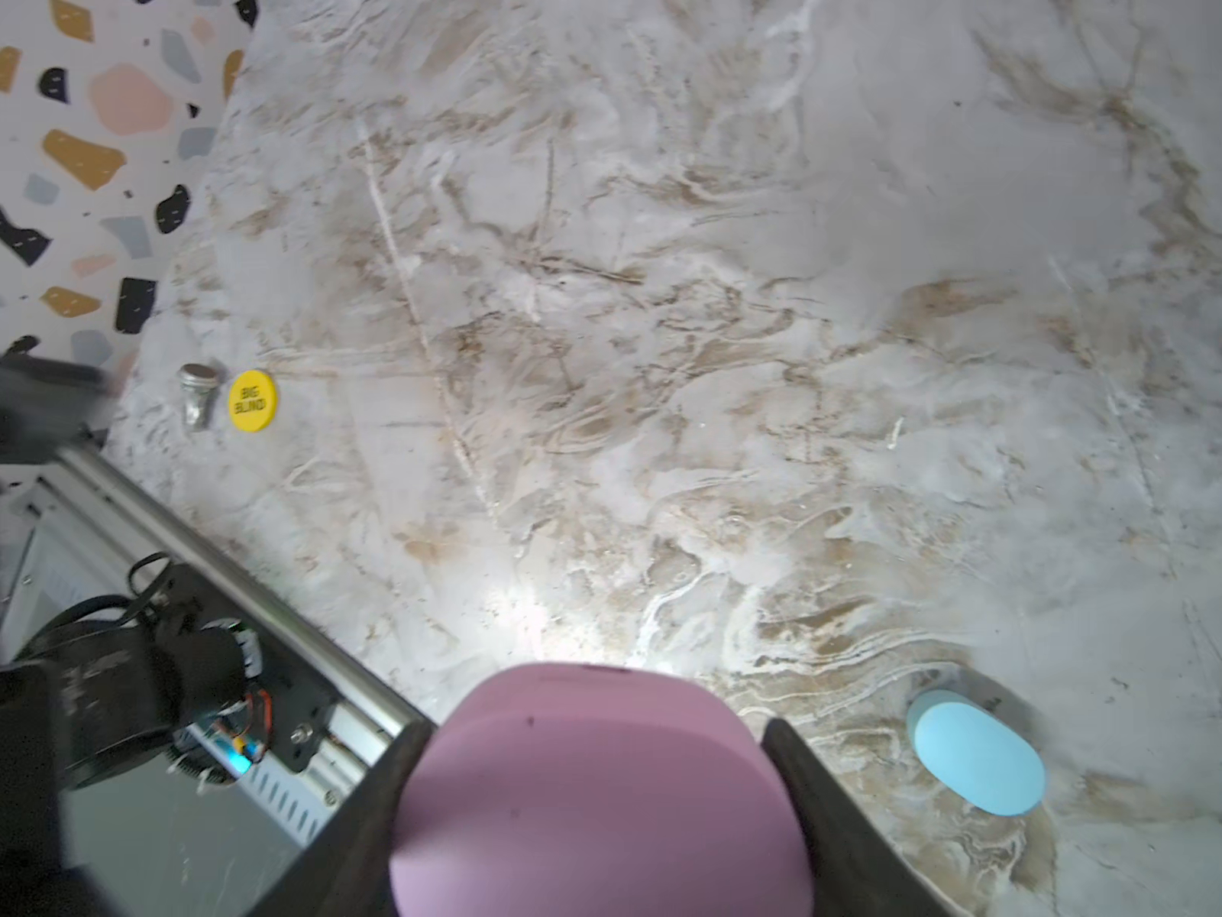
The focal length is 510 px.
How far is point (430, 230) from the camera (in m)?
0.398
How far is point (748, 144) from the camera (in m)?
0.331
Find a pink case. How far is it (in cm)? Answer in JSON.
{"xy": [594, 762], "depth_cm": 7.1}
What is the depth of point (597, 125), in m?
0.361
